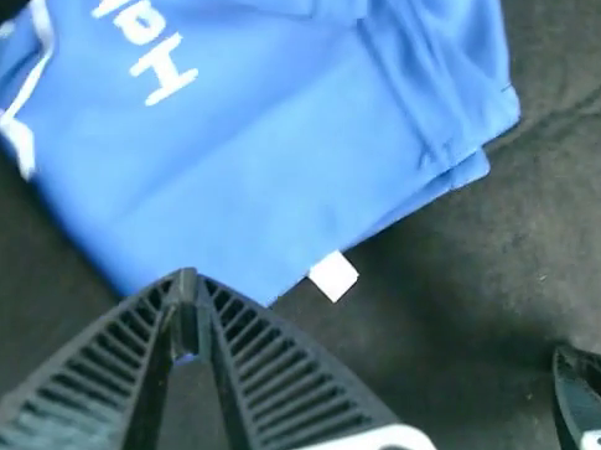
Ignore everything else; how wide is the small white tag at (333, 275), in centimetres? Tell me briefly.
In reality, the small white tag at (333, 275) is 1.6 cm wide.
